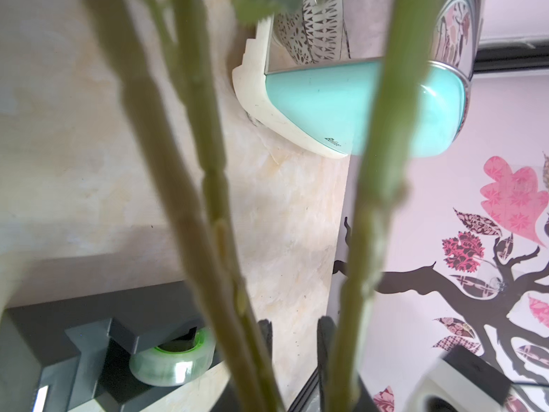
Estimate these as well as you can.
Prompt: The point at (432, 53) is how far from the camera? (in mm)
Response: 149 mm

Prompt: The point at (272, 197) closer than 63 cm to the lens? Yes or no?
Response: yes

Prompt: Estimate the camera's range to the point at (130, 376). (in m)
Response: 0.144 m

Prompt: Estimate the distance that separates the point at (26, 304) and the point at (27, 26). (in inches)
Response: 5.1 in

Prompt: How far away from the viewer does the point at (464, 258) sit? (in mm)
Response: 510 mm

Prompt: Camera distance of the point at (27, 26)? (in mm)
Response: 119 mm

